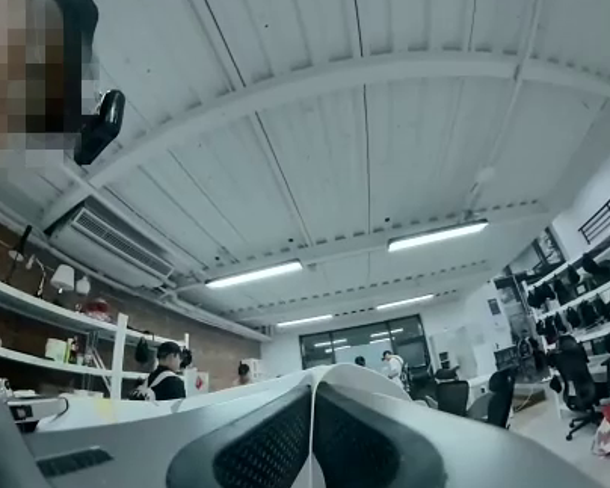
> Is the surface at 266,174 at a shallower depth than the surface at 198,224?
A. Yes
B. No
A.
> depth from camera for the surface at 464,111
A. 3.31m
B. 0.69m
C. 1.51m
C.
> Depth reading at the surface at 476,408?
A. 1.62m
B. 3.46m
C. 7.39m
D. 15.78m
A.
